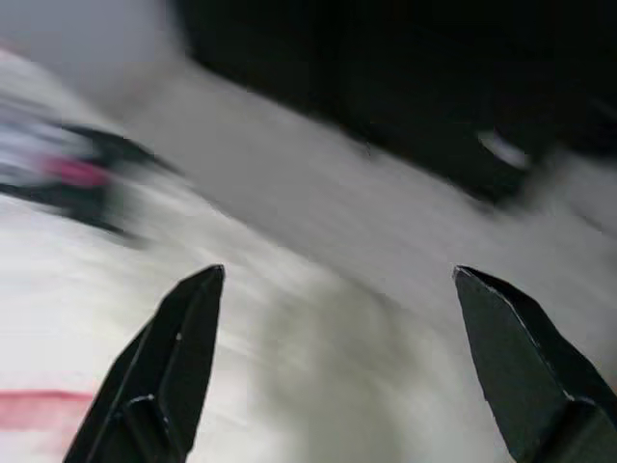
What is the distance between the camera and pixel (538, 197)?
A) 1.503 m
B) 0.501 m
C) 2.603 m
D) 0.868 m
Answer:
D) 0.868 m
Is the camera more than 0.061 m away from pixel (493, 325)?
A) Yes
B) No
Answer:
A) Yes
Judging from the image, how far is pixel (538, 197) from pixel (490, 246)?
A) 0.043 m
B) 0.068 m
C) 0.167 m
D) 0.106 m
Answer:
C) 0.167 m
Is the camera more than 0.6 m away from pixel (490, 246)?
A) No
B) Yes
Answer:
B) Yes
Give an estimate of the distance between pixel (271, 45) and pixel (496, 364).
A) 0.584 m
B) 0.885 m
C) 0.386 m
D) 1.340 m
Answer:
B) 0.885 m
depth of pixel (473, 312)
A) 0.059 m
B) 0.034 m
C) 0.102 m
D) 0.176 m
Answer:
C) 0.102 m
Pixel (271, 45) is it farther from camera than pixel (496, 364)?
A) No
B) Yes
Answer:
B) Yes
